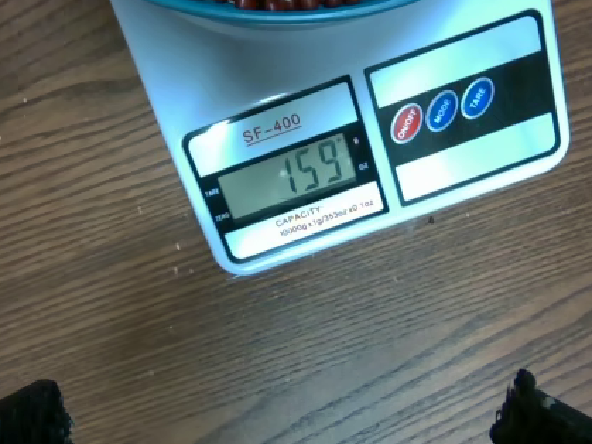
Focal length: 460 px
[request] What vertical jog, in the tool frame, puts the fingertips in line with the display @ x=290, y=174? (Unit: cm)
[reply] up by 1.8
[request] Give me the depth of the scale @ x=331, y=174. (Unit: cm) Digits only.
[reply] 18.2
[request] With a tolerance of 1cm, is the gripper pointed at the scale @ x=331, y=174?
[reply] No
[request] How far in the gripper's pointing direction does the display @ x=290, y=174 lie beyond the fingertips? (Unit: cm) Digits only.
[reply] 10.4
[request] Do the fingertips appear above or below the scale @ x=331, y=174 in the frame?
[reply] Below
